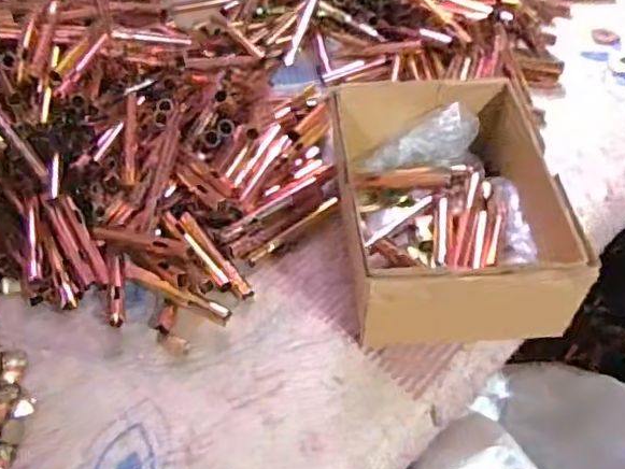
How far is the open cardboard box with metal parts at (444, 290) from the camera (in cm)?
44.4
